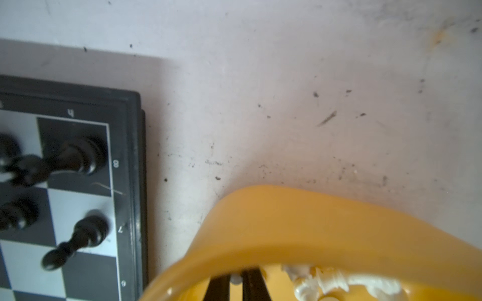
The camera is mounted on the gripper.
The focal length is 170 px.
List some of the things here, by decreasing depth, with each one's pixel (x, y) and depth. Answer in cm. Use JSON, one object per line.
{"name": "black chess piece", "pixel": [90, 231], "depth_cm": 8.6}
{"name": "chess board", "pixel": [40, 116], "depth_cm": 8.1}

